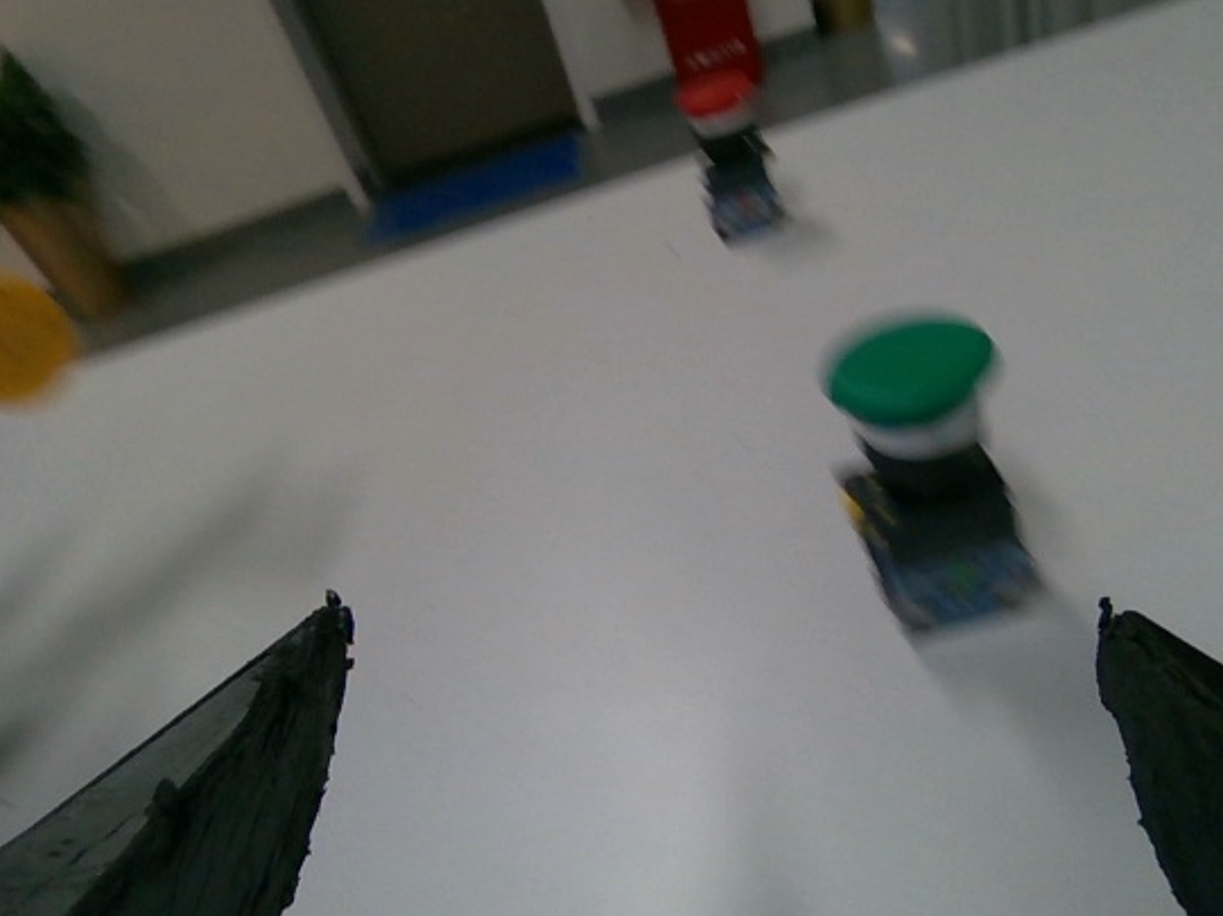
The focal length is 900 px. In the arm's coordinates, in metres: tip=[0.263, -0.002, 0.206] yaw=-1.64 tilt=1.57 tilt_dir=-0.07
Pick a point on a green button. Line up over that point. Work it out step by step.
Green button: pixel (905, 376)
Spot straight below the gripper: below the picture
Error right in the picture ≈ 0.043 m
Error up in the picture ≈ 0.103 m
Picture right, in the arm's axes = (cos(yaw), sin(yaw)) = (cos(-1.64), sin(-1.64)) = (-0.069, -0.998)
Picture up, in the arm's axes = (-sin(yaw), cos(yaw)) = (0.998, -0.069)
Move = error right × picture right + error up × picture up = 0.043 × (-0.069, -0.998) + 0.103 × (0.998, -0.069) = (0.100, -0.050) m
New position = tip + move = (0.263, -0.002) + (0.100, -0.050) = (0.363, -0.052) m
Length of the move = √(0.100² + (-0.050)²) = 0.112 m
Lined up before the move (within 0.02 m)? 0.112 ≥ 0.02, so no
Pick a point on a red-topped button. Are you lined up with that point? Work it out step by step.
Red-topped button: pixel (717, 93)
Spot straight below the gripper: below the picture
Error right in the picture ≈ 0.028 m
Error up in the picture ≈ 0.393 m
Picture right, in the arm's axes = (cos(yaw), sin(yaw)) = (cos(-1.64), sin(-1.64)) = (-0.069, -0.998)
Picture up, in the arm's axes = (-sin(yaw), cos(yaw)) = (0.998, -0.069)
Move = error right × picture right + error up × picture up = 0.028 × (-0.069, -0.998) + 0.393 × (0.998, -0.069) = (0.390, -0.055) m
New position = tip + move = (0.263, -0.002) + (0.390, -0.055) = (0.653, -0.057) m
Length of the move = √(0.390² + (-0.055)²) = 0.394 m
Lined up (within 0.02 m)? 0.394 ≥ 0.02, so no
